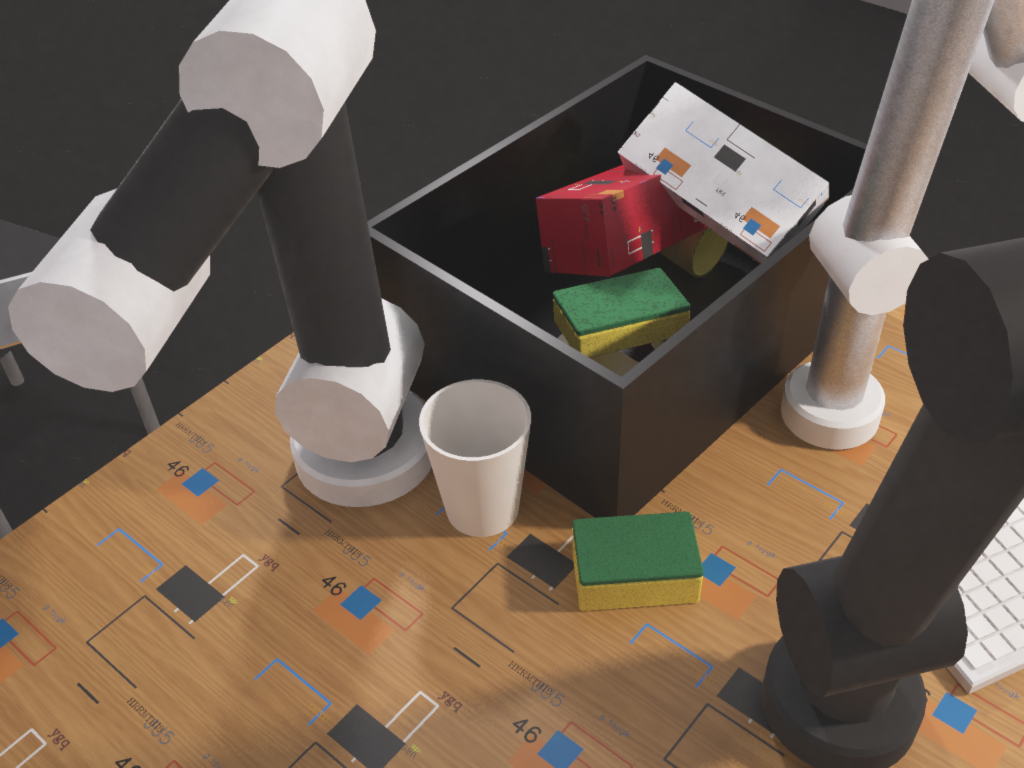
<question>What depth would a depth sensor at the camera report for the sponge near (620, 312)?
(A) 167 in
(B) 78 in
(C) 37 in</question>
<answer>C</answer>
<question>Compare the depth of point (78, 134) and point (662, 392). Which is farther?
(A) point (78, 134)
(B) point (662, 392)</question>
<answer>A</answer>
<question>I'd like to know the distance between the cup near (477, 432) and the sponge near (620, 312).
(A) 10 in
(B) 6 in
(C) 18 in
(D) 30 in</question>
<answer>B</answer>
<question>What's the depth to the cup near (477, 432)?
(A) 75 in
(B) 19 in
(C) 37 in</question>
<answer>C</answer>
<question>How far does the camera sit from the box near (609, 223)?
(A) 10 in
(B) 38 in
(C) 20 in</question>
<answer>B</answer>
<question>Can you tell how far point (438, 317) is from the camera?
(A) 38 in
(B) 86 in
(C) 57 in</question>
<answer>A</answer>
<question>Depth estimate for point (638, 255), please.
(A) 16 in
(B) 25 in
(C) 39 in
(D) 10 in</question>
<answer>C</answer>
